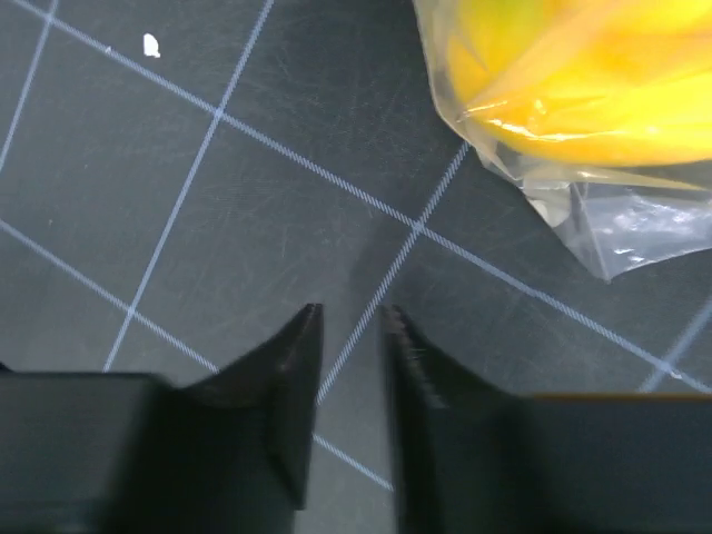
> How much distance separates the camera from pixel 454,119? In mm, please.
approximately 170 mm
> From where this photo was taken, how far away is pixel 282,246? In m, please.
approximately 0.196 m
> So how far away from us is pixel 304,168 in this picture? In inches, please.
approximately 7.5 in
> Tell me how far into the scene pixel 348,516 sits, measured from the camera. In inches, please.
approximately 8.0 in
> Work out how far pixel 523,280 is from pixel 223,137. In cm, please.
approximately 14.5 cm
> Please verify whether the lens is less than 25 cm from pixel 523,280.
yes
